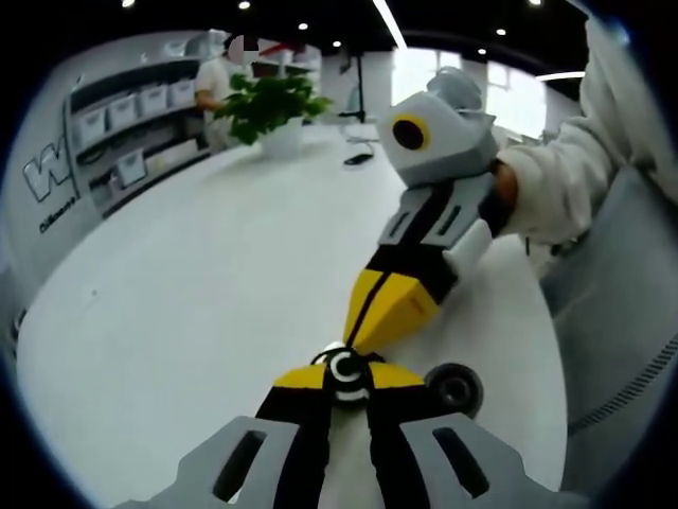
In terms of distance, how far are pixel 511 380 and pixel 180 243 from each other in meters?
0.422

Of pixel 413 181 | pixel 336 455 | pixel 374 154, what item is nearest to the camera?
pixel 336 455

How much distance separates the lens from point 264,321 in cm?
17.4

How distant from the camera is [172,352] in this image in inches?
5.62

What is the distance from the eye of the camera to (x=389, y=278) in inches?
4.77

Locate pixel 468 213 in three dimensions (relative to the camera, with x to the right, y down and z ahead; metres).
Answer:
(0.068, -0.027, 0.109)

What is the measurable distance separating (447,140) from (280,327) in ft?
0.588

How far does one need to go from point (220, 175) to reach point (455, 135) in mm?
658

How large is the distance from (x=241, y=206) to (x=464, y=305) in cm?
36.9

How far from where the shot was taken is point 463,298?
184mm

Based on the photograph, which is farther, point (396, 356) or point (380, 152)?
point (380, 152)

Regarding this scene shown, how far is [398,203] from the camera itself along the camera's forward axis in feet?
1.117

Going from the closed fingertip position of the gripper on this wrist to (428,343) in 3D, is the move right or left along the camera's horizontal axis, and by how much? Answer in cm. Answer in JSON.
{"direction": "right", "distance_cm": 5.9}

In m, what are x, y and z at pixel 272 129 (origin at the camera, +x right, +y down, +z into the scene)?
(-0.209, -0.387, 0.560)

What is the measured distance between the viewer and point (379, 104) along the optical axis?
4.152 meters

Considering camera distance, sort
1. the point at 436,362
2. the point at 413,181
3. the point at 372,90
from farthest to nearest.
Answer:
the point at 372,90
the point at 413,181
the point at 436,362

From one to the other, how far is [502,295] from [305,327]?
0.187 meters

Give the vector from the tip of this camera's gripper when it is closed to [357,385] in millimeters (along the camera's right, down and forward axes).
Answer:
(4, 12, 1)

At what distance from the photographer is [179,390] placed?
117 millimetres

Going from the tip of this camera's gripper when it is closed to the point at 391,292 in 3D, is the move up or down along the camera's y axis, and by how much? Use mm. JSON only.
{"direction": "up", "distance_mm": 43}

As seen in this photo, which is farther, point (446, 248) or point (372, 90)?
point (372, 90)

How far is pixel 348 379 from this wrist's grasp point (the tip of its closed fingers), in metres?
0.009

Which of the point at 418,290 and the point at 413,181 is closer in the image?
the point at 418,290

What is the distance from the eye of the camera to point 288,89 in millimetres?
496

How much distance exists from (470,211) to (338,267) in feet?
0.464

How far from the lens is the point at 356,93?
1.590 meters

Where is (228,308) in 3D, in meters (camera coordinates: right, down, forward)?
(-0.106, 0.042, 0.185)
